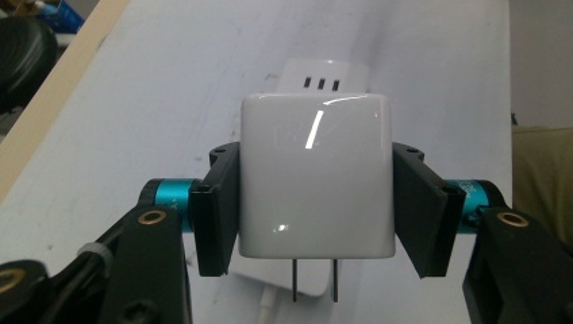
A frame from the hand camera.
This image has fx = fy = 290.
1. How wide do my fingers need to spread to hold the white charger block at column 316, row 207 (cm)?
5 cm.
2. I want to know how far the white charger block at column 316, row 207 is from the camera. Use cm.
9 cm.
